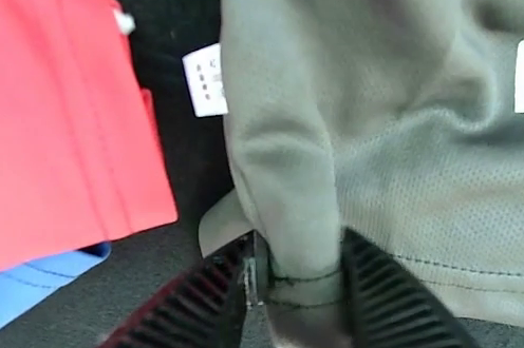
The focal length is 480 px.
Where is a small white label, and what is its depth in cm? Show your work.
Position in the image: (204, 79)
Endpoints: (201, 49), (208, 116)
Apparent size = √((208 - 201)² + (116 - 49)²) = 67 px
Actual size ≈ 1.8 cm
Distance = focal length · actual size / apparent size = 480 · 1.8 / 67 = 12.9 cm
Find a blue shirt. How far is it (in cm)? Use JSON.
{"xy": [32, 287], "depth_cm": 12.8}
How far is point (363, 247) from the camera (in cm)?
11.8
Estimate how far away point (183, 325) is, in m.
0.09
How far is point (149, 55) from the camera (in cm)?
13.0
